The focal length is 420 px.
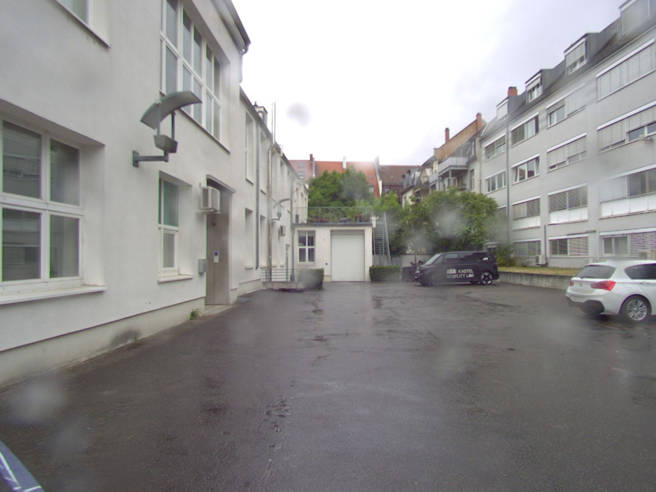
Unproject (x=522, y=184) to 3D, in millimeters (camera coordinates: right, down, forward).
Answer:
(15470, -4767, 33408)

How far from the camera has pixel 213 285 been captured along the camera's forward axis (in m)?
13.1

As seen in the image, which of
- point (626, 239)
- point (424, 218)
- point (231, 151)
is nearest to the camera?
point (231, 151)

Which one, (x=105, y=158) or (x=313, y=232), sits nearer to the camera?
(x=105, y=158)

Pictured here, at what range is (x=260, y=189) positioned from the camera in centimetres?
2025

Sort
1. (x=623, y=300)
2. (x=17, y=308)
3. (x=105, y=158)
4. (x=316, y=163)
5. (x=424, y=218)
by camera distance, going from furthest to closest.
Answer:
(x=316, y=163)
(x=424, y=218)
(x=623, y=300)
(x=105, y=158)
(x=17, y=308)

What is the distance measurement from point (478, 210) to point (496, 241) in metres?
4.99

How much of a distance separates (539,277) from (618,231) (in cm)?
623

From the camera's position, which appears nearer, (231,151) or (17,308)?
(17,308)

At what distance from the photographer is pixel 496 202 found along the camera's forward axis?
38025 millimetres

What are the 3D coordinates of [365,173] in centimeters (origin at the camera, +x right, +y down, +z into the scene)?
(682, -1298, 7732)

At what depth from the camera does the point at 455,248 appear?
3504 cm

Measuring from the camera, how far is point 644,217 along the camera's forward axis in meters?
21.3

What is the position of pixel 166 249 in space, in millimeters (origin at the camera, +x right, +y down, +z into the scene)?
(-3775, 81, 9931)

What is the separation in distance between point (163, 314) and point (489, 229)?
95.6 feet

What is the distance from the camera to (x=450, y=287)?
23.4 meters

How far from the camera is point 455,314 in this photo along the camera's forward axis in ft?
37.6

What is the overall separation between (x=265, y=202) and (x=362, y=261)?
1124 centimetres

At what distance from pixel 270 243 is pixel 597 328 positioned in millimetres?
14988

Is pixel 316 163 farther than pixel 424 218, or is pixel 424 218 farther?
pixel 316 163

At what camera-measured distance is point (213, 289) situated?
1309 cm

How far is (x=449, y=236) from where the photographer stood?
35.8m

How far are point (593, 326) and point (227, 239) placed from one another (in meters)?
10.2
